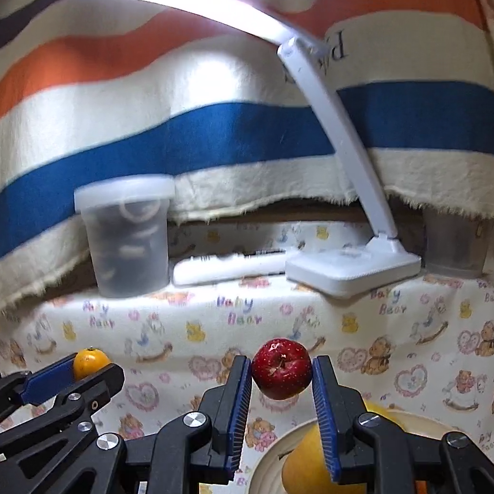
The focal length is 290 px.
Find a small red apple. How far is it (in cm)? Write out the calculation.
Location: (281, 368)
Edge pixels: (256, 383), (308, 352)
Size in pixels = sqrt((308 - 256)^2 + (383 - 352)^2) = 61 px
Actual size: about 2.5 cm
Depth = focal length * actual size / size in pixels = 290 * 2.5 / 61 = 11.9 cm
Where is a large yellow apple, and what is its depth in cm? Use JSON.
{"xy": [315, 477], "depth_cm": 14.4}
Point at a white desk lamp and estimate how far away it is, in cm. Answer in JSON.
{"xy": [351, 266], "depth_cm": 24.7}
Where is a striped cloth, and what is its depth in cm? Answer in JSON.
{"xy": [185, 147], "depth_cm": 24.8}
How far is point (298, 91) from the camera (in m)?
0.288
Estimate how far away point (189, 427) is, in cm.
7.4
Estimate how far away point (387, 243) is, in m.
0.294
